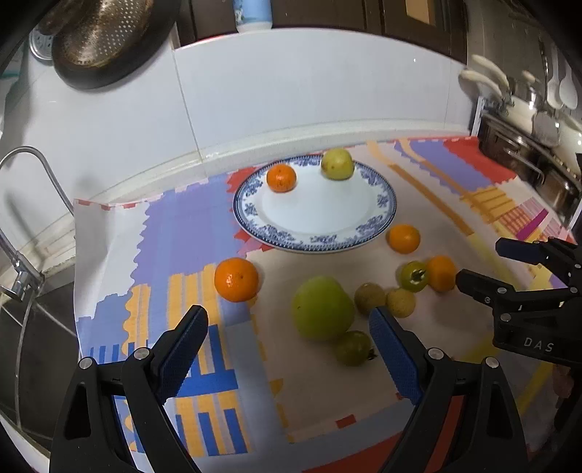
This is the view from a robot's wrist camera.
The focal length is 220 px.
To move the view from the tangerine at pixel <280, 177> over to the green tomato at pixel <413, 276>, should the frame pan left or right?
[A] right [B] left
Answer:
[A]
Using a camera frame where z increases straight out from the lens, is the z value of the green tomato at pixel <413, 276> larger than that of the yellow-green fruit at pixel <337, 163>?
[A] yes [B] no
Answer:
[B]
